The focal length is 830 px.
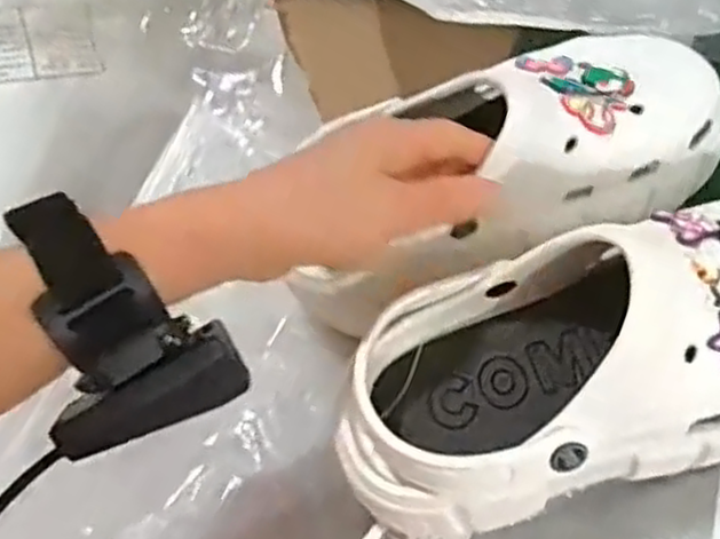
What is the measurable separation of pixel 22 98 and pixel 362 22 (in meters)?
0.22

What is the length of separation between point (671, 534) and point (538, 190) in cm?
17.0

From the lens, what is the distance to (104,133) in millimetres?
546

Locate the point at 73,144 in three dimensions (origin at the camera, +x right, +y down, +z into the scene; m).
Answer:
(-0.174, -0.078, 0.539)

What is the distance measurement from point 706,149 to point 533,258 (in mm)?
136

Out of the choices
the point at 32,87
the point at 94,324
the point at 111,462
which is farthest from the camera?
the point at 32,87

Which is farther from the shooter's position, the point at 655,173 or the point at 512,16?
the point at 512,16

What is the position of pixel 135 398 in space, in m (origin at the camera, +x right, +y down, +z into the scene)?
(-0.083, 0.048, 0.335)

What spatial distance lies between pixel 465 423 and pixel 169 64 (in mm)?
326

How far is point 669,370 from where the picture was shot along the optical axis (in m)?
0.33

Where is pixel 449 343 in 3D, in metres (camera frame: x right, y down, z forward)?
(0.041, 0.034, 0.379)

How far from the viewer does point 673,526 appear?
1.210 ft

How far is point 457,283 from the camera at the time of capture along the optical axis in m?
0.37

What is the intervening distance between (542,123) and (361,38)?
236mm

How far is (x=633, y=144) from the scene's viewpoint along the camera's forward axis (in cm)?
40.0

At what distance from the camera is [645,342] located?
31.9 cm

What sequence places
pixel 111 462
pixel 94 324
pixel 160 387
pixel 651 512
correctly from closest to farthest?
pixel 94 324 < pixel 160 387 < pixel 651 512 < pixel 111 462

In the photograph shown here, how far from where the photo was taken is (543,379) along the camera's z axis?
36.2 centimetres

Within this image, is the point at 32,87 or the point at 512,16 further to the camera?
the point at 32,87

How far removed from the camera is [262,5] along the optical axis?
0.58 meters

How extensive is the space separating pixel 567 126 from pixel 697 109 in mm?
79

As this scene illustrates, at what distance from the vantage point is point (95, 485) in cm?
43.7

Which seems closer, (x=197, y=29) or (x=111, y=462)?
(x=111, y=462)
